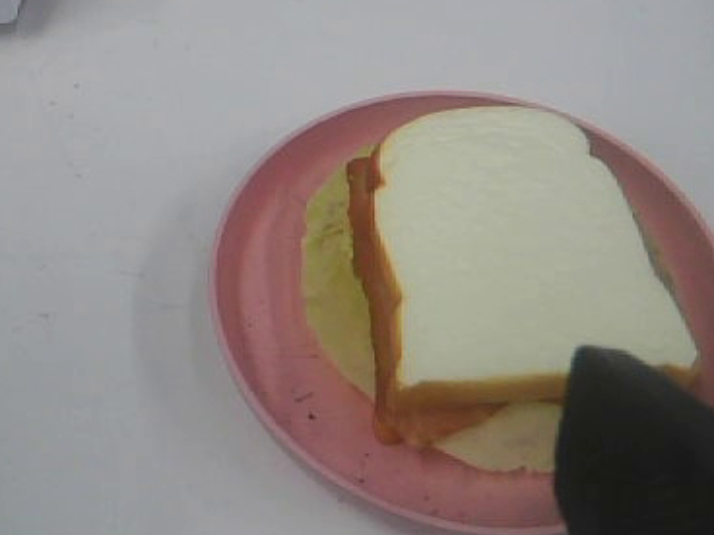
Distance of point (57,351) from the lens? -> 40.4 centimetres
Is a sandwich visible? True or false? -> True
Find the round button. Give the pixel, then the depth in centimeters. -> Not in the image
